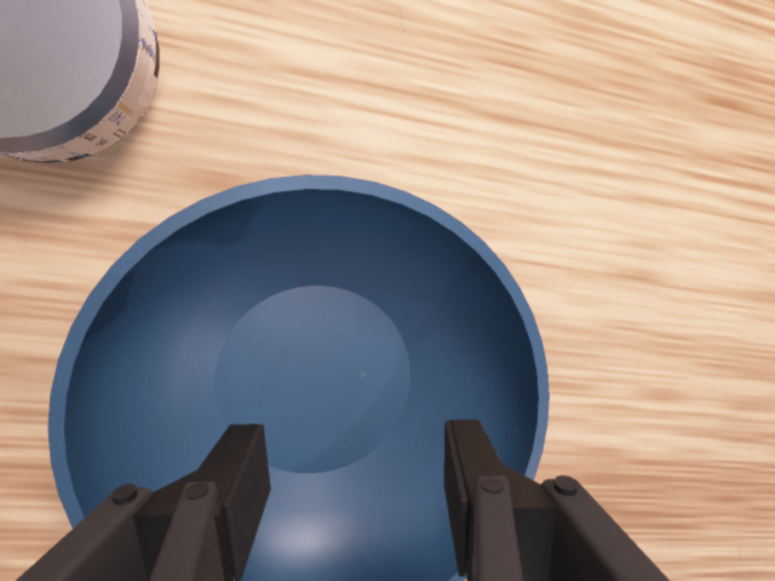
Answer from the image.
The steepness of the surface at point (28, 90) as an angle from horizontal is 0 deg.
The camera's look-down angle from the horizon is 76 deg.
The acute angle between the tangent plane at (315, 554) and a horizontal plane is 46 deg.
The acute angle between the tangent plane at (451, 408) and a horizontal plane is 35 deg.
